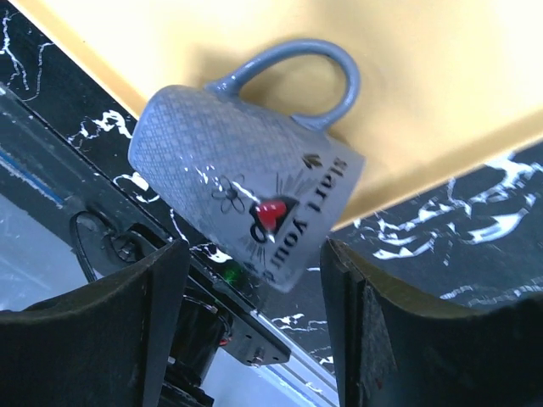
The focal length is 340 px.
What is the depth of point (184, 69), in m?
0.161
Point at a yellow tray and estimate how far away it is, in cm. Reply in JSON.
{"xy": [451, 68], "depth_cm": 12.7}
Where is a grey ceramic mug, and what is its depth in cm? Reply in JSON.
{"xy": [255, 175], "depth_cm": 12.0}
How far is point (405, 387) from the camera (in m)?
0.067
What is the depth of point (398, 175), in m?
0.163
